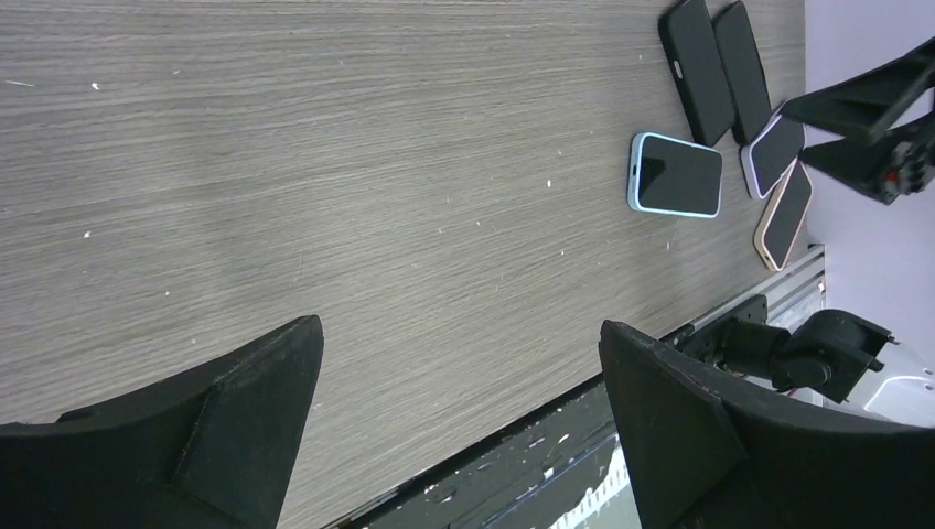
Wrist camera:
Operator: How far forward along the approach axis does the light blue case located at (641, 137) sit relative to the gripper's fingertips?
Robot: Approximately 307 millimetres
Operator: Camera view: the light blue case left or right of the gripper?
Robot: Right
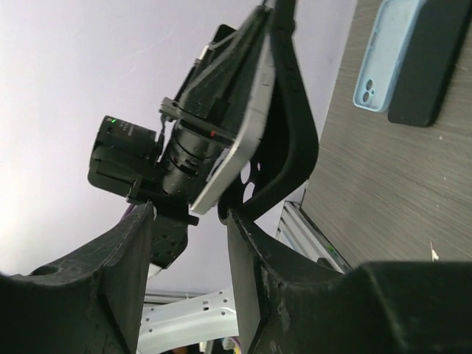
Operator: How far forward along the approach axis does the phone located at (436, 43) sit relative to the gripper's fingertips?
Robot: Approximately 262 millimetres
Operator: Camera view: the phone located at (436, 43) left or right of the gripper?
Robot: Right
